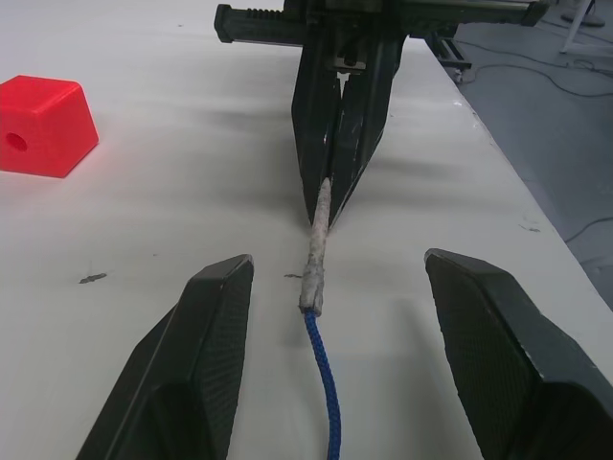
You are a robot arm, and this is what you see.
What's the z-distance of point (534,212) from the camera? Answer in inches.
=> 6.1in
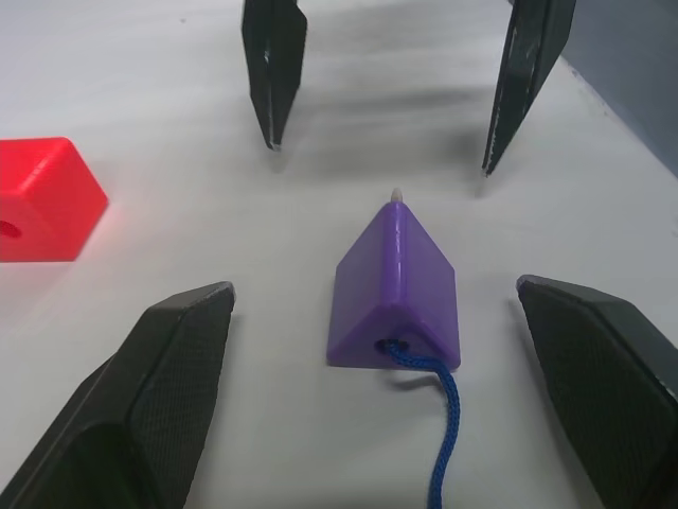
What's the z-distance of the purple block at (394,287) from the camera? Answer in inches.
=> 3.2in
